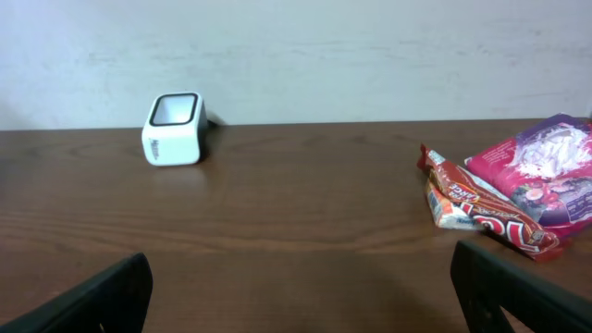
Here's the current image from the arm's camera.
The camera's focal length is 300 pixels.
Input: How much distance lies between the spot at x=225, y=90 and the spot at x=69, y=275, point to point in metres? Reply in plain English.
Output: Taking depth into account, the spot at x=225, y=90 and the spot at x=69, y=275 are 0.383m apart.
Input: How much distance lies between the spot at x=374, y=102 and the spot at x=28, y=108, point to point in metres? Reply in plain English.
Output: Taking depth into account, the spot at x=374, y=102 and the spot at x=28, y=108 are 0.707m apart.
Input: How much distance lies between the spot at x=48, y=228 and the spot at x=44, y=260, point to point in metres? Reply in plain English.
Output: Taking depth into account, the spot at x=48, y=228 and the spot at x=44, y=260 are 0.062m apart.
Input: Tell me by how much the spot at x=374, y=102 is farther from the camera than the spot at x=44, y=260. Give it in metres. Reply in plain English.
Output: The difference in camera distance, the spot at x=374, y=102 minus the spot at x=44, y=260, is 0.250m.
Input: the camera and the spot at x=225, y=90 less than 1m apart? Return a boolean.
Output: true
